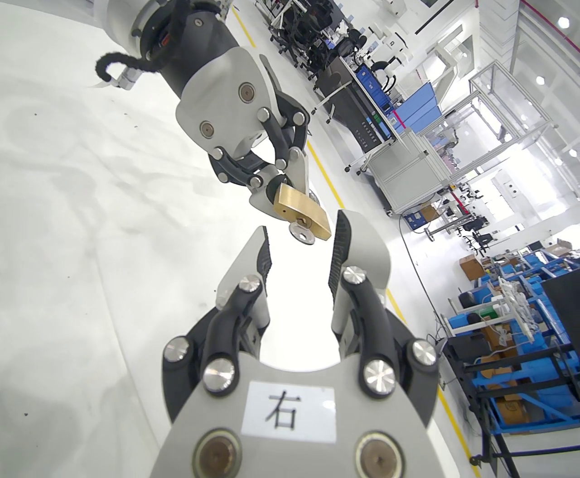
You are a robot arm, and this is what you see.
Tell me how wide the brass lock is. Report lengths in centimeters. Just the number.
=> 2.1
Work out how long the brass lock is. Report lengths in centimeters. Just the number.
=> 4.7
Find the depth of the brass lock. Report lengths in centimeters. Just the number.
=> 15.1
